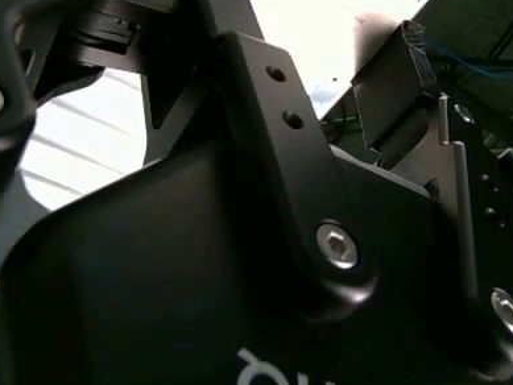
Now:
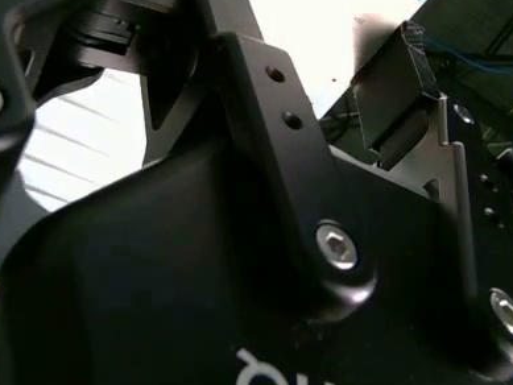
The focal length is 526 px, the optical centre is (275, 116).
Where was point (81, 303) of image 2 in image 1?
on the gripper
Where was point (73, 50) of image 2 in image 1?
on the gripper
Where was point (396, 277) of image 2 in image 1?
on the gripper
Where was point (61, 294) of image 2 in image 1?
on the gripper
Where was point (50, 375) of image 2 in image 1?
on the gripper
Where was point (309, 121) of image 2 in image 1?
on the gripper
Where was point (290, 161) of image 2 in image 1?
on the gripper
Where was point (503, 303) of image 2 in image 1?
on the gripper
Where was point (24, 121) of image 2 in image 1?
on the gripper
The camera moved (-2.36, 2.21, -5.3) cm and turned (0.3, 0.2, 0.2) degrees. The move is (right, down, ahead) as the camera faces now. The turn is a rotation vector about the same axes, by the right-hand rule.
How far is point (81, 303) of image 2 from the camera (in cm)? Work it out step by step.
In image 1: it moves with the camera, so can't triangulate
Estimated depth ~ 5.6 cm
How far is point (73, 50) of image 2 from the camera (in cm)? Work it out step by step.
In image 1: it moves with the camera, so can't triangulate
Estimated depth ~ 10.9 cm
